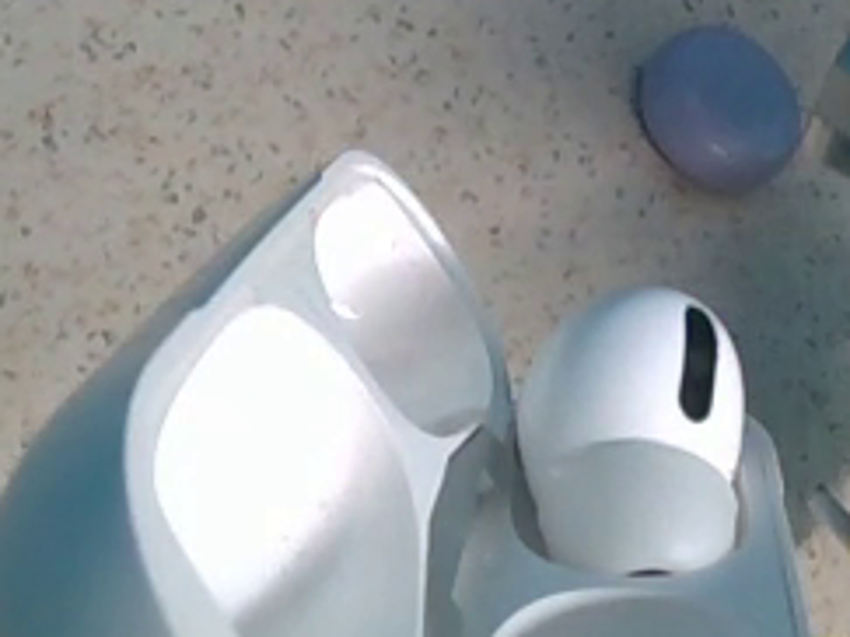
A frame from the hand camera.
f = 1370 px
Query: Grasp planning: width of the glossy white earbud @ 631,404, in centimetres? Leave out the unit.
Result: 1.4
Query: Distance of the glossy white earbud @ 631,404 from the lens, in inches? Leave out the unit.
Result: 3.2
